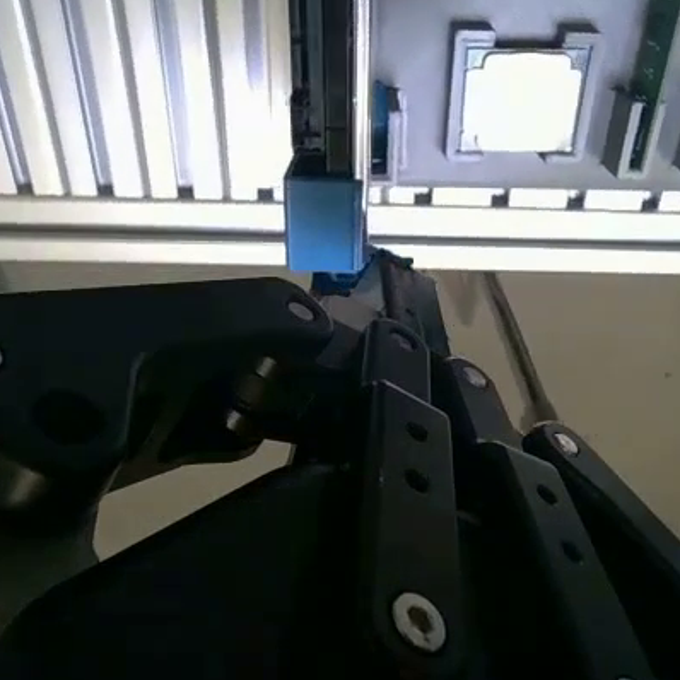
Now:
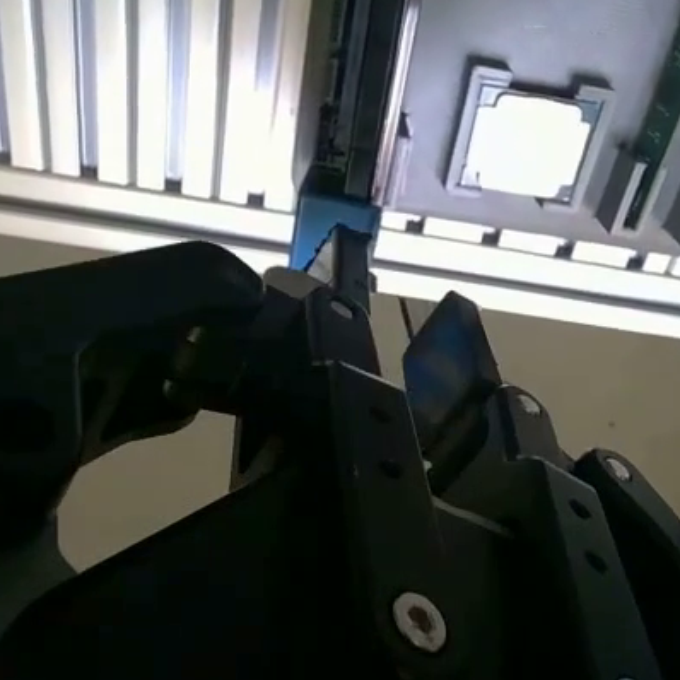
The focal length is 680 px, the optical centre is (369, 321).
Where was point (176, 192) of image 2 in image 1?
[190, 197]
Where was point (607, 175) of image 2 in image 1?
[607, 119]
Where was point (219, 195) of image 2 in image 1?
[230, 195]
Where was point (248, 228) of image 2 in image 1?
[262, 222]
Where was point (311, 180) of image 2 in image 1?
[295, 164]
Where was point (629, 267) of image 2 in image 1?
[645, 209]
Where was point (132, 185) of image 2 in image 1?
[147, 197]
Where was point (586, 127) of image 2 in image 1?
[578, 74]
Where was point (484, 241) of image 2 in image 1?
[494, 204]
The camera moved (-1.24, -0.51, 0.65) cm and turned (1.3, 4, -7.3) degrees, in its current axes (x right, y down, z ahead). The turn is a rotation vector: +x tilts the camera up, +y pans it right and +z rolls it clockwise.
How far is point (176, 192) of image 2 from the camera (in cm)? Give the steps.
Match in image 1: (190, 197)
Lens distortion: small
Corrected for the turn = (190, 197) rotated by (-1.3, -4, 7.3) degrees = (156, 185)
Disparity in x = 156 - 176 = -20 px
Pixels from centre = 156 - 369 = -213 px
Depth = (focal length * move right - pixels from centre * move ahead) / disparity = (680 * (-1.24) - (-213) * 0.65) / (-20) = (-843.2 - (-138.45)) / (-20) = -704.75 / (-20) = 35.2 cm
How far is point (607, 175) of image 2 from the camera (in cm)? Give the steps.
Match in image 1: (607, 119)
Lens distortion: small
Corrected for the turn = (607, 119) rotated by (-1.3, -4, 7.3) degrees = (576, 168)
Disparity in x = 576 - 607 = -31 px
Pixels from centre = 576 - 369 = 207 px
Depth = (focal length * move right - pixels from centre * move ahead) / disparity = (680 * (-1.24) - 207 * 0.65) / (-31) = (-843.2 - 134.55) / (-31) = -977.75 / (-31) = 31.5 cm
